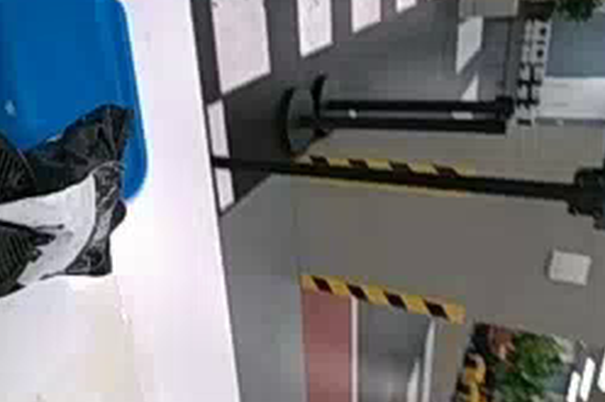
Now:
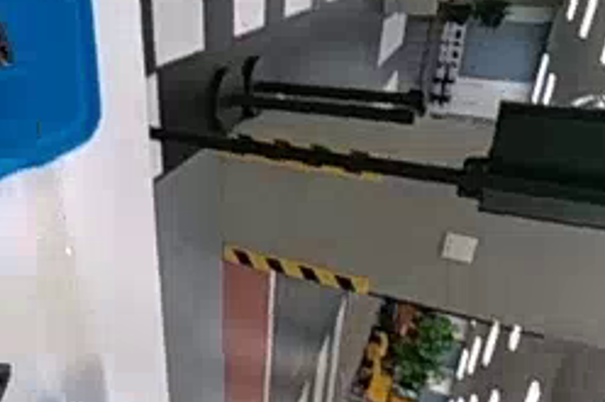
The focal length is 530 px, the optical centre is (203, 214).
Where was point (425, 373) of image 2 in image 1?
[530, 399]
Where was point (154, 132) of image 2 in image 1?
[222, 161]
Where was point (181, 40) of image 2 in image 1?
[246, 65]
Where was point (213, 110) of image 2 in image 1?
[284, 133]
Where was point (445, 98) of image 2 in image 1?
[532, 101]
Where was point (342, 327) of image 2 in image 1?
[433, 353]
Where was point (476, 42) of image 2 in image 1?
[564, 39]
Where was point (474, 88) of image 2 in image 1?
[565, 88]
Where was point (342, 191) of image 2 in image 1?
[429, 210]
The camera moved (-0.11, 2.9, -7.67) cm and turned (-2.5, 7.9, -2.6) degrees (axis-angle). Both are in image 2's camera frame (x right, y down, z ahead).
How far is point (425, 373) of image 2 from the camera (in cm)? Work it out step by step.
In image 1: (530, 399)
Lens distortion: small
With the camera's turn undone = (530, 399) rotated by (2.5, -7.9, 2.6) degrees = (426, 374)
Disparity in x = 426 - 425 = 1 px, too small to triangulate
Depth by eye ≈ 1038.9 cm
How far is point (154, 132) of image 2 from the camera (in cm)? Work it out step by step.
In image 1: (222, 161)
Lens distortion: small
With the camera's turn undone = (222, 161) rotated by (2.5, -7.9, 2.6) degrees = (152, 136)
Disparity in y = 136 - 132 = 4 px, too small to triangulate
Depth by eye ≈ 186.8 cm
